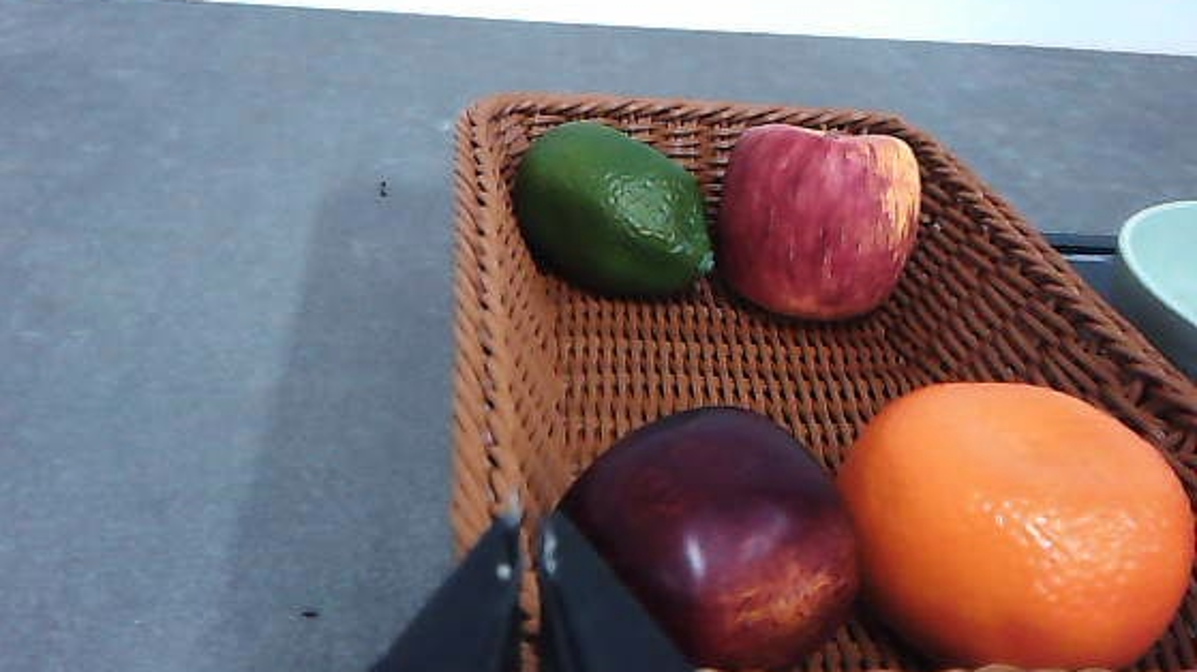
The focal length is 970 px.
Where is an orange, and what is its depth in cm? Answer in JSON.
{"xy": [1022, 527], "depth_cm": 20.8}
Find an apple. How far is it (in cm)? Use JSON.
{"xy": [819, 215], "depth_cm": 33.2}
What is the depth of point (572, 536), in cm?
11.9
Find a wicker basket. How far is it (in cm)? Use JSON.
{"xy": [562, 367], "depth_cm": 33.4}
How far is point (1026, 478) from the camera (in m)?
0.21
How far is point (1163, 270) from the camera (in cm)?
36.7
